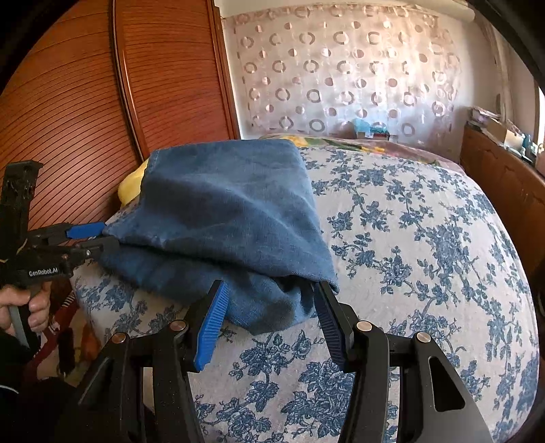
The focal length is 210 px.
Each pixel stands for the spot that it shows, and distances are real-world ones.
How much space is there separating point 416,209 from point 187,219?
0.995 feet

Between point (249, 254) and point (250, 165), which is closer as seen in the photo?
point (249, 254)

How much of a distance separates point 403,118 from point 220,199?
2.071 metres

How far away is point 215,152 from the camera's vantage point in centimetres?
32.3

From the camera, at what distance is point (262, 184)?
0.263 m

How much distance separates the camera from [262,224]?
0.598ft

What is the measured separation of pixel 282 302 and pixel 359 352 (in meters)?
0.082

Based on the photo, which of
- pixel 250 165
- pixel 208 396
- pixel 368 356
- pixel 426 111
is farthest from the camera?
pixel 426 111

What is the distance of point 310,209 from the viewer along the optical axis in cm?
22.7

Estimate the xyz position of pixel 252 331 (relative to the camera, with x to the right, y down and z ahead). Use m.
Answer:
(-0.014, 0.073, 0.147)

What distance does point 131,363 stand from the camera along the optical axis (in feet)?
0.183

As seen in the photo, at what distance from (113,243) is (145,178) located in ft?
0.536

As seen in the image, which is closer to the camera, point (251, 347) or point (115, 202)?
point (251, 347)

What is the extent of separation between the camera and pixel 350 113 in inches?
66.00

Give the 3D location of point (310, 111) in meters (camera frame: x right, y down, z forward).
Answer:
(0.395, -1.213, 1.807)

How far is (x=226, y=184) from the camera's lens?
25.6 centimetres

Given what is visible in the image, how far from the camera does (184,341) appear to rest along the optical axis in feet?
0.235

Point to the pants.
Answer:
(232, 222)
